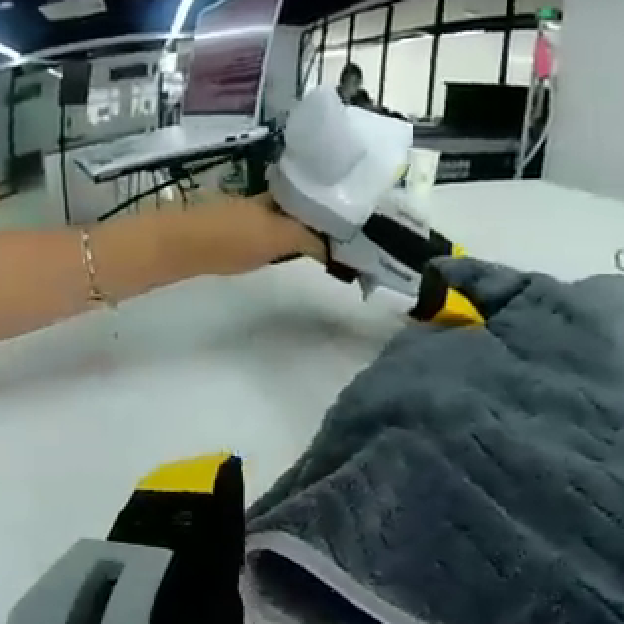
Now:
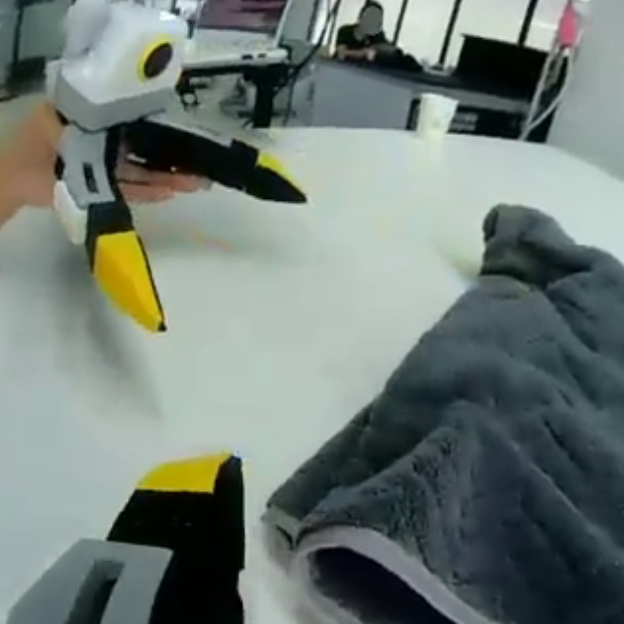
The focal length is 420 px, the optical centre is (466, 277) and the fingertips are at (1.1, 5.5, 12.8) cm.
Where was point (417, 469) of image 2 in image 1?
[332, 484]
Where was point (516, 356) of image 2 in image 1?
[447, 380]
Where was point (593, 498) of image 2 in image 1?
[522, 500]
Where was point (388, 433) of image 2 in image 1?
[325, 463]
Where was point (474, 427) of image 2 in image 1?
[399, 448]
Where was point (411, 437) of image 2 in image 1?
[341, 462]
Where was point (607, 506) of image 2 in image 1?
[537, 506]
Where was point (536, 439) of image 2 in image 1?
[465, 453]
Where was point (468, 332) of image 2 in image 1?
[402, 365]
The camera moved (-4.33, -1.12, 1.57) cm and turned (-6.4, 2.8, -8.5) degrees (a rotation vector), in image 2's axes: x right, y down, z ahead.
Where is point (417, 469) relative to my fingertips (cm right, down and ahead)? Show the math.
Same point in image 1: (332, 484)
Lens distortion: too large to triangulate
Estimated depth ≈ 12.0 cm
Right of the camera ≈ -1.5 cm
Down from the camera ≈ 6.0 cm
From the fingertips = (right, down, depth) - fingertips = (-1.5, 6.0, 12.0) - (1.1, 5.5, 12.8) = (-2.6, 0.5, -0.8) cm
Would the fingertips close on that exact spot? maybe
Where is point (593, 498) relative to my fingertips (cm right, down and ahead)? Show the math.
Same point in image 1: (522, 500)
Lens distortion: too large to triangulate
Estimated depth ≈ 14.6 cm
Right of the camera ≈ 5.1 cm
Down from the camera ≈ 8.8 cm
From the fingertips = (right, down, depth) - fingertips = (5.1, 8.8, 14.6) - (1.1, 5.5, 12.8) = (4.0, 3.3, 1.8) cm
Would the fingertips close on that exact spot? no
